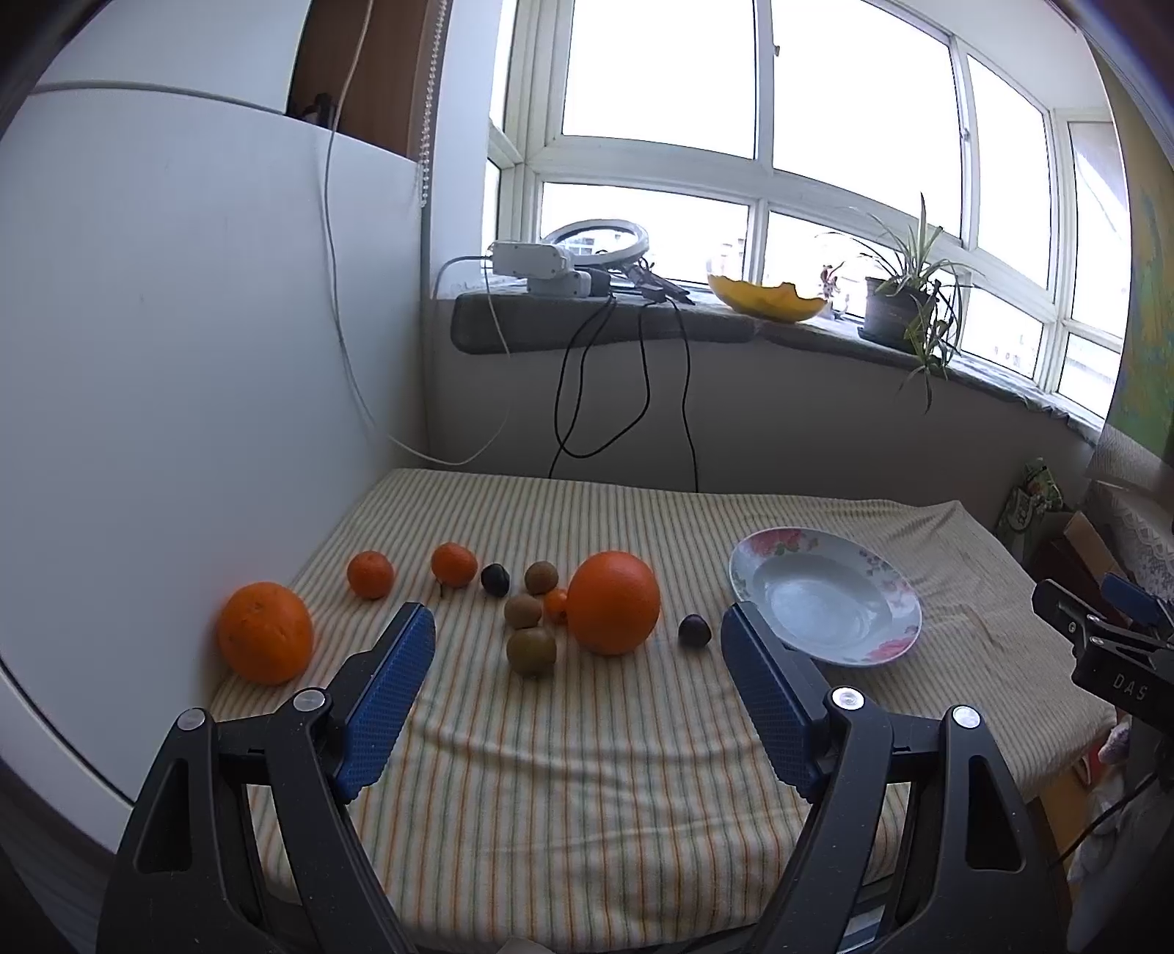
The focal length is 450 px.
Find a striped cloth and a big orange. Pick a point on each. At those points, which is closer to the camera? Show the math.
Striped cloth: at (609, 803), depth ≈ 19.6 cm
Big orange: at (613, 594), depth ≈ 28.1 cm
Compare the depths: 19.6 < 28.1
Closer: striped cloth
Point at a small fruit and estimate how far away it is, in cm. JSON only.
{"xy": [368, 571], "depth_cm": 32.0}
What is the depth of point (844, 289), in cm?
112.2
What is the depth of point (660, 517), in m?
0.459
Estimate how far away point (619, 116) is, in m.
0.989
